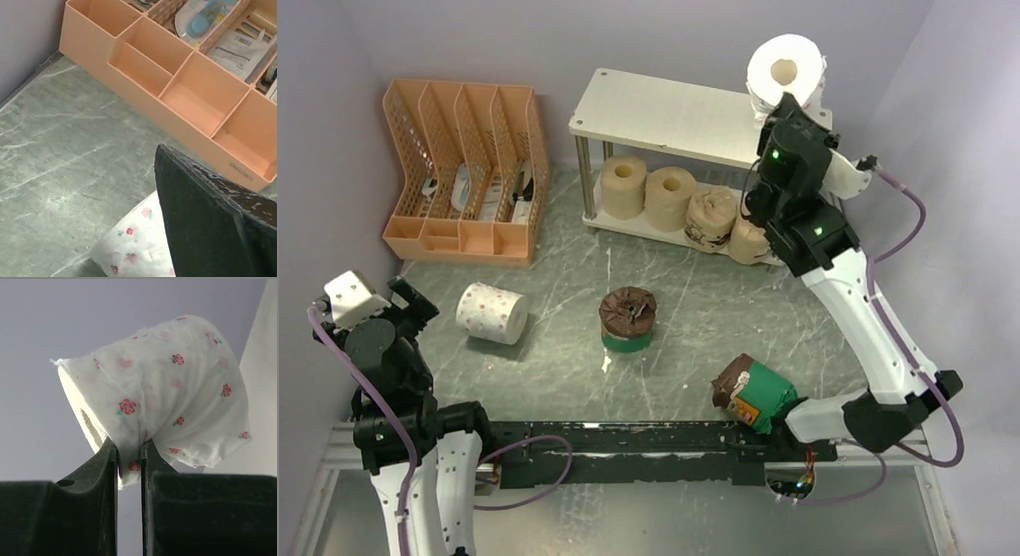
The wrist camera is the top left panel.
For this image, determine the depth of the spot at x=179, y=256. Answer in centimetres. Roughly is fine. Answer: 13
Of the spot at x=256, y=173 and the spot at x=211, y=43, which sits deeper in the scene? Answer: spot at x=211, y=43
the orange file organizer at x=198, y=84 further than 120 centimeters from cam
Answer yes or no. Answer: No.
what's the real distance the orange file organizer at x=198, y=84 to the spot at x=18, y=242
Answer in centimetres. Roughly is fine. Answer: 29
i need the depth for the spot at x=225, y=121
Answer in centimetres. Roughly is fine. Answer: 49
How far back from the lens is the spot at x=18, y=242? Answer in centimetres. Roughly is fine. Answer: 40
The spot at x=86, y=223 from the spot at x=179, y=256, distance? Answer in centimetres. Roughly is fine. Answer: 31
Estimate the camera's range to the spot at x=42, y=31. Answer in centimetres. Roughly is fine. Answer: 48
